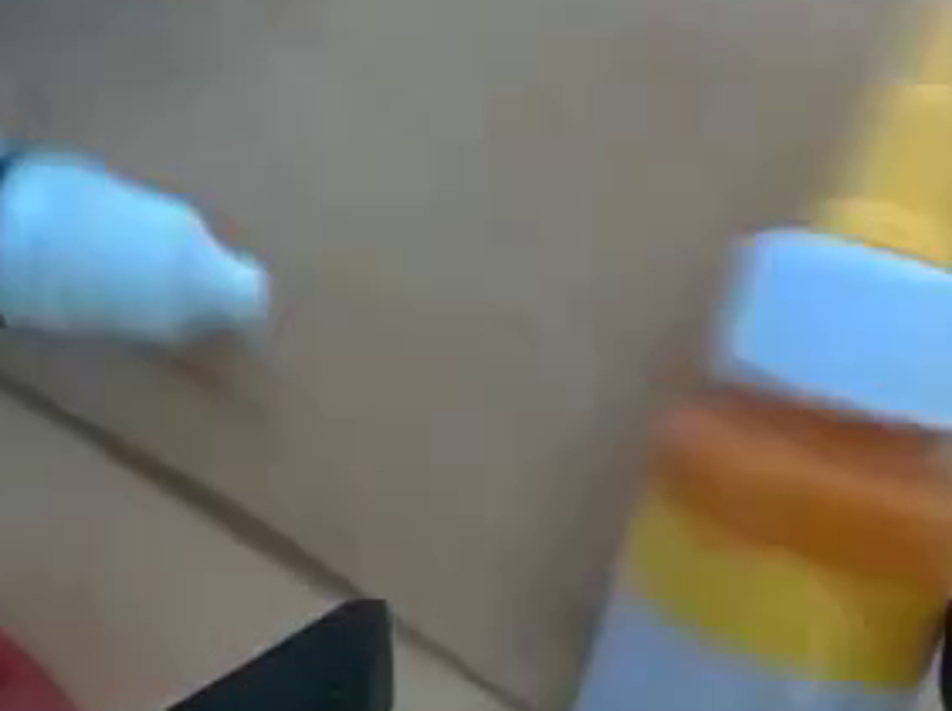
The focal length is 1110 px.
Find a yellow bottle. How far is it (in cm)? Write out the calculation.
Location: (784, 682)
Edge pixels: (637, 507), (947, 605)
Apparent size = √((947 - 637)² + (605 - 507)²) = 325 px
Physical size ≈ 3.2 cm
Distance = focal length · physical size / apparent size = 1110 · 3.2 / 325 = 10.9 cm
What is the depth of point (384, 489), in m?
0.132
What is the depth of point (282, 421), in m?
0.130
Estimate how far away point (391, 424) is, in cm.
13.0
